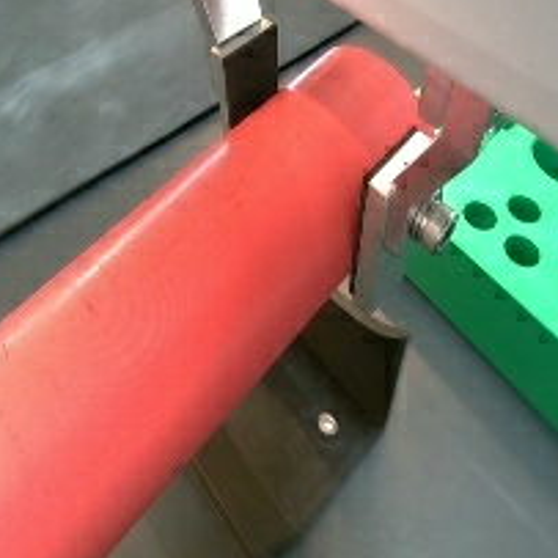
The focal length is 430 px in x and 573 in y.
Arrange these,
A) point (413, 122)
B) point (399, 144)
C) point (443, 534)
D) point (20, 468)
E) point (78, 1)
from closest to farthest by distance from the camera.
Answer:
point (20, 468) < point (399, 144) < point (413, 122) < point (443, 534) < point (78, 1)

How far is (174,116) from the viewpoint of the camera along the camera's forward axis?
41.5 centimetres

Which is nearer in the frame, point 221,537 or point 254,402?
point 221,537

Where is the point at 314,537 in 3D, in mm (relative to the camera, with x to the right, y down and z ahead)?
(20, 107, 232)

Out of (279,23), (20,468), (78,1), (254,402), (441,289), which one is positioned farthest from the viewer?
(279,23)

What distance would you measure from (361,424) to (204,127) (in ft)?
0.90

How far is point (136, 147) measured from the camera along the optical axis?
0.40m

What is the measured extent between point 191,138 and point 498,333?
11.77 inches

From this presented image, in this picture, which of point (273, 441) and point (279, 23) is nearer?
point (273, 441)

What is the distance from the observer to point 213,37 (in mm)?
143

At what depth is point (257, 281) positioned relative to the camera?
0.12m

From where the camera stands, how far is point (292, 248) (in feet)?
0.40

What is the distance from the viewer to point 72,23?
1.272 ft

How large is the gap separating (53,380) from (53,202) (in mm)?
314

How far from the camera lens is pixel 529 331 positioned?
246mm

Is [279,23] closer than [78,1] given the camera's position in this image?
No

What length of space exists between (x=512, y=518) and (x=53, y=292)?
0.804ft

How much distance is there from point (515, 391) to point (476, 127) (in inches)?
8.61

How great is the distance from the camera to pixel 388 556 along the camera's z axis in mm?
225

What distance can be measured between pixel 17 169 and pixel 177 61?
0.524ft

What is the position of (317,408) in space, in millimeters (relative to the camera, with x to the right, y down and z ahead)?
(24, 60, 264)

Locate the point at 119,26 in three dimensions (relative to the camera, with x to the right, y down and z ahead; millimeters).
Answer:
(-147, -175, 402)

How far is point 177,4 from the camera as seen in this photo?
0.42m
